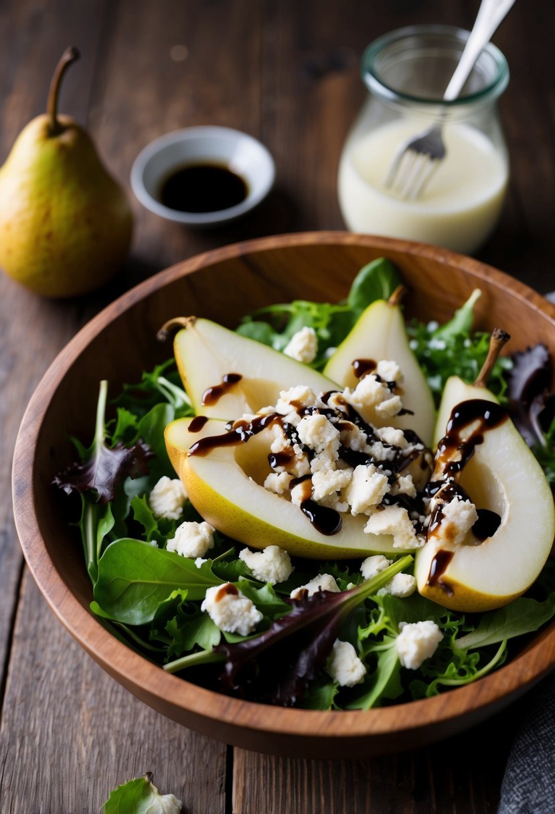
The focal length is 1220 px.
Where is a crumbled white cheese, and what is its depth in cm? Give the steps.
Position in the image: (231, 610)
Edges: (206, 592), (255, 626)
Size in the image = √((255 - 206)² + (626 - 592)²) = 60 px
Real size ≈ 1.9 cm
Depth = focal length × real size / size in the image = 1220 × 1.9 / 60 = 38.6 cm
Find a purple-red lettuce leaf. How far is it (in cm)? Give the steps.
Position in the image: (294, 642)
Edges: (227, 691), (408, 556)
Size in the image = √((408 - 227)² + (691 - 556)²) = 226 px
Real size ≈ 7.2 cm
Depth = focal length × real size / size in the image = 1220 × 7.2 / 226 = 38.9 cm
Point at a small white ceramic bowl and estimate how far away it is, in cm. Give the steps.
Position in the image: (196, 154)
Edges: (131, 173), (274, 165)
Size in the image = √((274 - 131)² + (173 - 165)²) = 143 px
Real size ≈ 7.6 cm
Depth = focal length × real size / size in the image = 1220 × 7.6 / 143 = 64.8 cm
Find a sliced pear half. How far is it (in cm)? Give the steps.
Position in the image: (493, 493)
Edges: (487, 610), (497, 329)
Size in the image = √((497 - 487)² + (610 - 329)²) = 281 px
Real size ≈ 9.5 cm
Depth = focal length × real size / size in the image = 1220 × 9.5 / 281 = 41.2 cm
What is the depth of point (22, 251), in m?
0.57
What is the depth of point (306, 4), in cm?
76.8
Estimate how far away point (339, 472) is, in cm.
41.2
